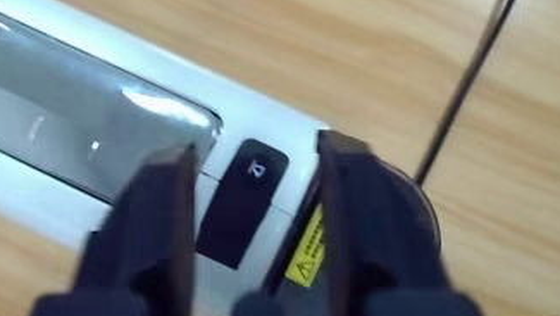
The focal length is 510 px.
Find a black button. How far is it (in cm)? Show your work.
Position in the image: (257, 170)
Opposite edges: (214, 260), (267, 145)
Span in pixels = sqrt((267 - 214)^2 + (260 - 145)^2) = 127 px
Real span: about 4.8 cm
Depth = focal length * real span / span in pixels = 510 * 4.8 / 127 = 19.3 cm
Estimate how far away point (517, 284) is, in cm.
40.4
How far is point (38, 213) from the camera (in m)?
0.211
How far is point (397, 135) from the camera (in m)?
0.425
